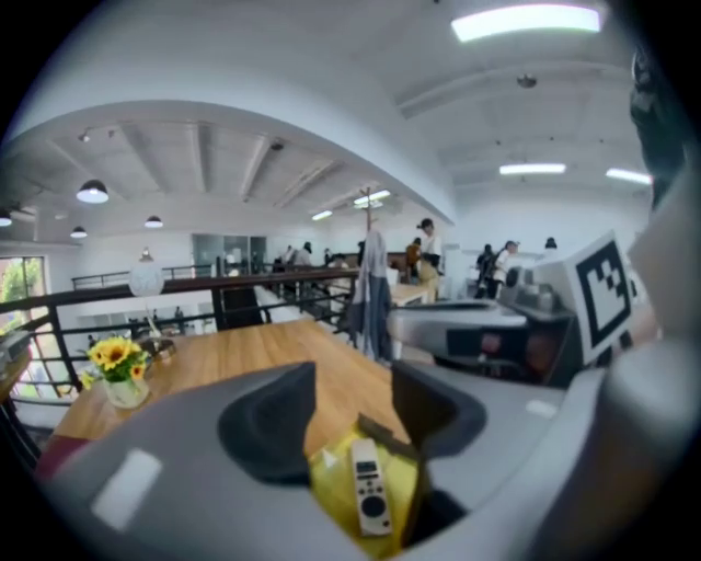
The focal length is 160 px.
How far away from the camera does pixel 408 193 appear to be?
223.6 centimetres

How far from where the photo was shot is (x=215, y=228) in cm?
453.5

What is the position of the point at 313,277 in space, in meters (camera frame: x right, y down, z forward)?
(-0.289, -0.025, 1.277)

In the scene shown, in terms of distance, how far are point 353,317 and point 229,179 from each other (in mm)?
5412

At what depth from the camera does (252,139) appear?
246.3 centimetres

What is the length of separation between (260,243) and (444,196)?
611.5cm

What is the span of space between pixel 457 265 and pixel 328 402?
4.756 metres

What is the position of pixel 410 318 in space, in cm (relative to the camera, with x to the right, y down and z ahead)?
(4.4, 2.8, 11.7)

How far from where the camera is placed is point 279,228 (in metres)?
6.095

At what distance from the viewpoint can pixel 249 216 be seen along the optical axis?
5262mm

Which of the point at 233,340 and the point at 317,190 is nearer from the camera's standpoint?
the point at 233,340

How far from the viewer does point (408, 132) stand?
194.6 cm

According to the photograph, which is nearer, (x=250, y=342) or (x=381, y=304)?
(x=250, y=342)

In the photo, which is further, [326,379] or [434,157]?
[434,157]

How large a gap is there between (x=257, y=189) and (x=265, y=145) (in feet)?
7.416

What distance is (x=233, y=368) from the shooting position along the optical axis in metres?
0.428

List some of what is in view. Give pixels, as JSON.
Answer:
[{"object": "remote control", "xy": [369, 492]}, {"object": "yellow container", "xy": [329, 483]}]

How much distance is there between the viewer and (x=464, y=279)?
3.889 meters
